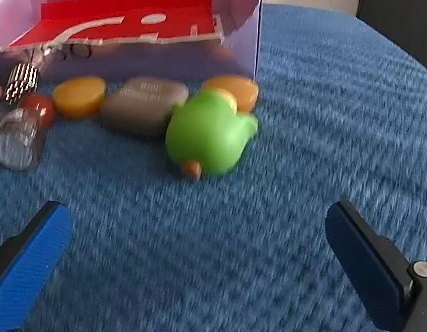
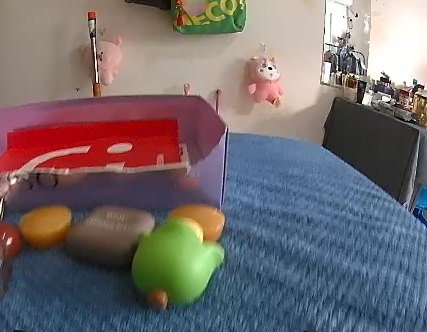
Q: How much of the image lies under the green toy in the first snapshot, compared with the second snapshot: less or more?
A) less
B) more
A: B) more
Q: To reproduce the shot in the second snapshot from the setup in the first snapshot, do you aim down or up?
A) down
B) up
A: B) up
